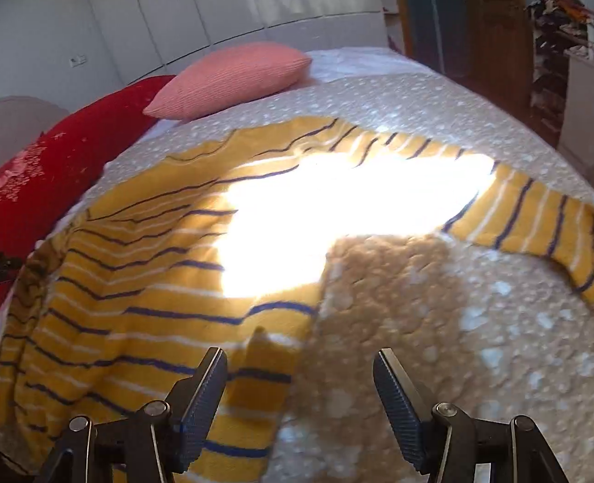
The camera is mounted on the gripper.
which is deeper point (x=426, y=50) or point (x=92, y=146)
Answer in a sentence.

The more distant is point (x=426, y=50).

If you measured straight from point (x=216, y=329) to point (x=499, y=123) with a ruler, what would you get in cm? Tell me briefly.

roughly 44.9 cm

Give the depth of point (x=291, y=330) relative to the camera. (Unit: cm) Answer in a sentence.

It's 15.3 cm away.

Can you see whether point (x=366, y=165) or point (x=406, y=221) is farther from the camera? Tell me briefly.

Farther: point (x=366, y=165)

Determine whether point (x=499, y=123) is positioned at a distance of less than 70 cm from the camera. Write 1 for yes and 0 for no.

1

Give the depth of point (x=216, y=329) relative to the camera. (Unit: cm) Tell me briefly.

About 17.3 cm.

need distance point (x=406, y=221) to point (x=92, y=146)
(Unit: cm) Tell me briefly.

About 75.7 cm, straight-line.

